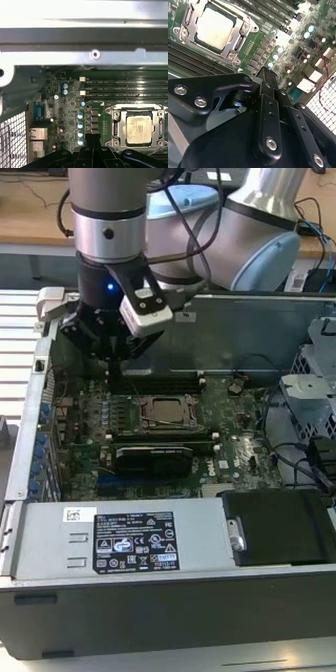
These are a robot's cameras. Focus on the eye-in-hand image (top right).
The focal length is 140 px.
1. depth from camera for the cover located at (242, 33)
Around 19.1 centimeters
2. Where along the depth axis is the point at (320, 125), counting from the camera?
Around 9.8 centimeters
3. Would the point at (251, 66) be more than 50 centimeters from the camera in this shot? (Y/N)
N
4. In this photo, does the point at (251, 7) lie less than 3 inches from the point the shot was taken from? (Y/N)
N
